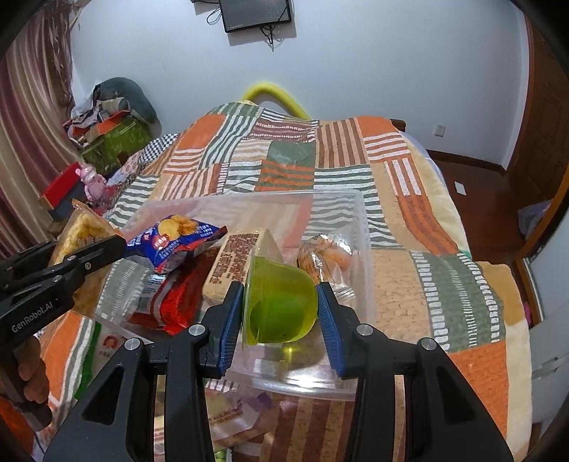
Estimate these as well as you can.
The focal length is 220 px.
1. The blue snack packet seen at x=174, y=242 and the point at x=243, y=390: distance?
About 134 mm.
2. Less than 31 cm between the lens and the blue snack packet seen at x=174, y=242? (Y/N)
Y.
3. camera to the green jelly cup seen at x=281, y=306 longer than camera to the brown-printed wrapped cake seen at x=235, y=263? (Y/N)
N.
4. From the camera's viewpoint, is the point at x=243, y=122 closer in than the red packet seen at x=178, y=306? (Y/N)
N.
